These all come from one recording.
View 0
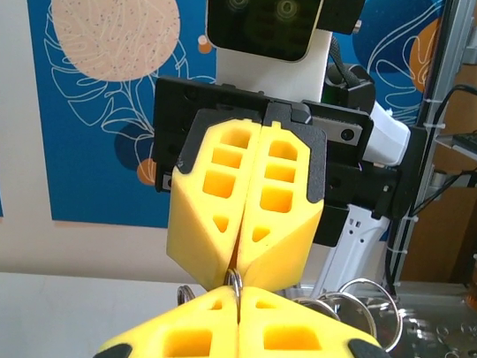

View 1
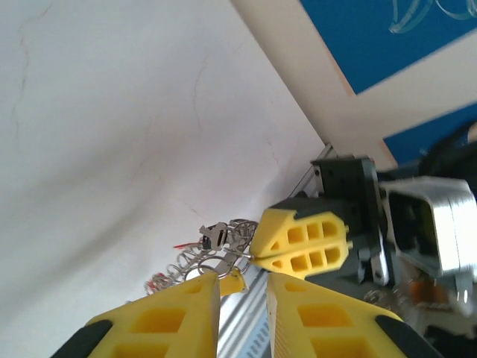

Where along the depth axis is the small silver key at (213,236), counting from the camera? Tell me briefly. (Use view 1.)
Roughly 23.7 cm.
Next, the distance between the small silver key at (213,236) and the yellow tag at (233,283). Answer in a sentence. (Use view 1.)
I'd say 5.1 cm.
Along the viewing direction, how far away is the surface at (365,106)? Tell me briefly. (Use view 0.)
28.0 cm, roughly.
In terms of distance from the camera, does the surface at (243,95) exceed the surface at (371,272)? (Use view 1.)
Yes
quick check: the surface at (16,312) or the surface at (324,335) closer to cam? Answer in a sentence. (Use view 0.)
That's the surface at (324,335).
